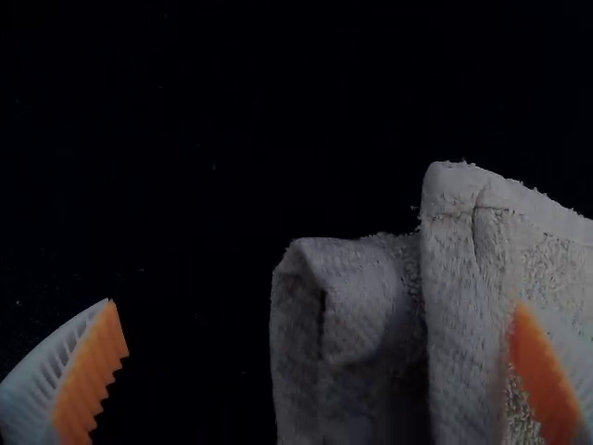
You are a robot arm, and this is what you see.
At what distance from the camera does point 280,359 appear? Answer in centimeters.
Depth: 12.1 centimeters.
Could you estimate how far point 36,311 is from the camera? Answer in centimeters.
11.4 centimeters or so.
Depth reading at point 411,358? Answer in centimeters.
Looks like 11.9 centimeters.
